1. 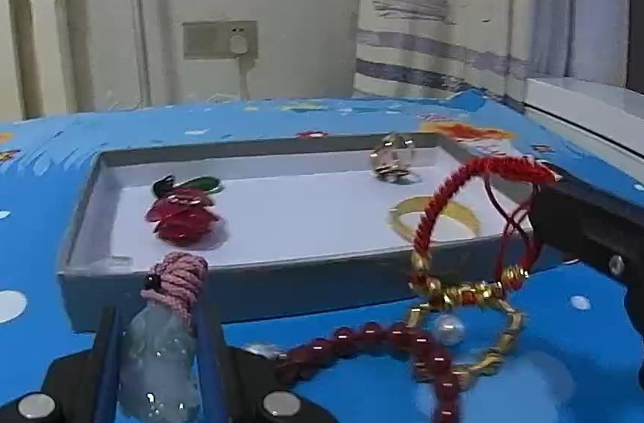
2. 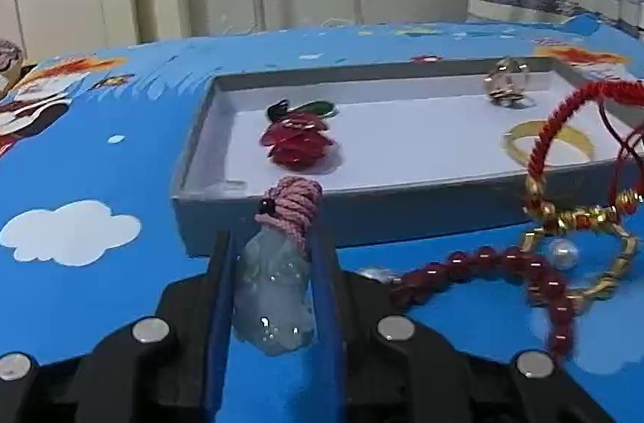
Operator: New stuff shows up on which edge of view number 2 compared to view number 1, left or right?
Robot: left
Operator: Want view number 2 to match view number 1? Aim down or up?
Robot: up
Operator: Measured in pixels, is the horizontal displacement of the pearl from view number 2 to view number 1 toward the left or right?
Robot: left
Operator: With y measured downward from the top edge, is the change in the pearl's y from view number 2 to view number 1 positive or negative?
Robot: positive
